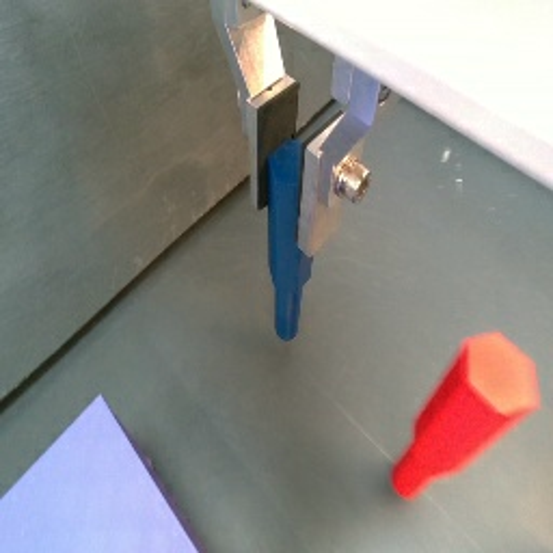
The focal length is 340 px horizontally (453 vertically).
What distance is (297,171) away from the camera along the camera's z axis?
146mm

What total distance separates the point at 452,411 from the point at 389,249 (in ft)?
0.520

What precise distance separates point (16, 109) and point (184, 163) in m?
0.107

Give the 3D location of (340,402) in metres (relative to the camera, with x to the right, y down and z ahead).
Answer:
(0.043, 0.057, 0.208)

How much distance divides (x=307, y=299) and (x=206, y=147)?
0.403 feet

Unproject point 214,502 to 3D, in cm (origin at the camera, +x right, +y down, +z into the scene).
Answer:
(-3.0, 9.1, 18.3)

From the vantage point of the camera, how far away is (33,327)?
21.0 centimetres

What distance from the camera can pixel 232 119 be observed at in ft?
0.935

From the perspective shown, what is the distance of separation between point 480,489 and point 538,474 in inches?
1.36

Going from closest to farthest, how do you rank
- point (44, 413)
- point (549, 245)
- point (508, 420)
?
point (508, 420), point (44, 413), point (549, 245)

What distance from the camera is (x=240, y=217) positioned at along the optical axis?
0.928ft

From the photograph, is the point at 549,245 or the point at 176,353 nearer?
the point at 176,353

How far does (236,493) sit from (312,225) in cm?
12.0

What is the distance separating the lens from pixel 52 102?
21.5cm

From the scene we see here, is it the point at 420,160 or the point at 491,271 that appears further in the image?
the point at 420,160

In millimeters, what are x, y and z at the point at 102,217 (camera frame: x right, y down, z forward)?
(-115, -32, 231)

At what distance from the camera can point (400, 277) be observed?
0.251 meters

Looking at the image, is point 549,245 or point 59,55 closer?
point 59,55

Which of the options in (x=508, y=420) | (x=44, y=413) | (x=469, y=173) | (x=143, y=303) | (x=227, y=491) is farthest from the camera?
(x=469, y=173)

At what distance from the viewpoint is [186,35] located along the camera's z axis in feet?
0.863

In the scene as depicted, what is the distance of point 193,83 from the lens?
0.266 m

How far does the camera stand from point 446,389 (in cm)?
12.3

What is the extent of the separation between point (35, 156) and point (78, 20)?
0.075m
